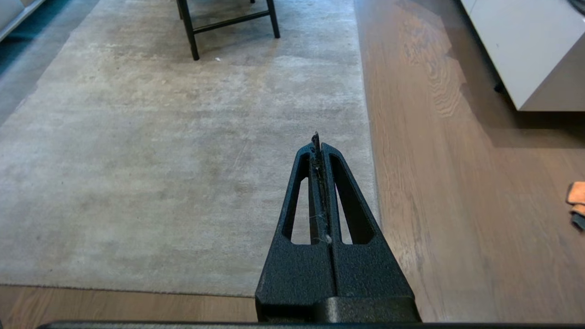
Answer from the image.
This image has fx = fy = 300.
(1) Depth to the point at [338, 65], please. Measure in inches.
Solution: about 50.6 in
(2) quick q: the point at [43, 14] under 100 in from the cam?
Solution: yes
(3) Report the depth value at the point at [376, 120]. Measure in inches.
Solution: about 43.4 in
